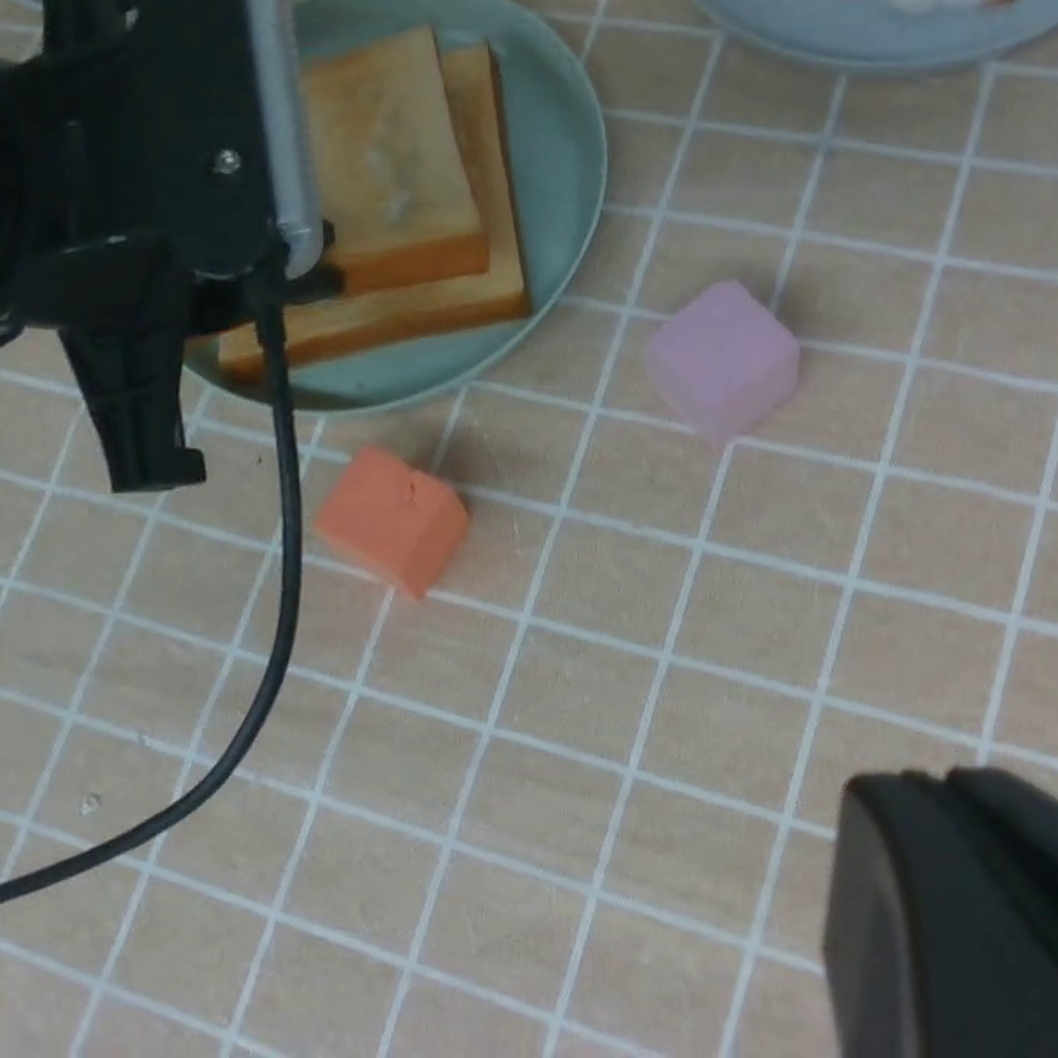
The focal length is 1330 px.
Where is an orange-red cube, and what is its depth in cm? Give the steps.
Location: (393, 516)
Opposite edges: (337, 486), (451, 555)
Span in the image = sqrt((451 - 337)^2 + (555 - 486)^2) = 133 px
True span: about 4.5 cm
Distance from the camera = focal length * true span / span in the image = 1330 * 4.5 / 133 = 45.0 cm
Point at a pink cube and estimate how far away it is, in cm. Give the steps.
Location: (726, 350)
Opposite edges: (672, 406), (776, 319)
Span in the image = sqrt((776 - 672)^2 + (406 - 319)^2) = 136 px
True span: about 4.2 cm
Distance from the camera = focal length * true span / span in the image = 1330 * 4.2 / 136 = 41.1 cm
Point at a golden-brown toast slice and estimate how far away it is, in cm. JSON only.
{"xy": [334, 328], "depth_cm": 48.0}
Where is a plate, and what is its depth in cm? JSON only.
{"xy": [400, 372], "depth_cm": 48.7}
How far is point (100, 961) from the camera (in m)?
0.45
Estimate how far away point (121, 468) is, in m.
0.37
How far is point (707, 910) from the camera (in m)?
0.40
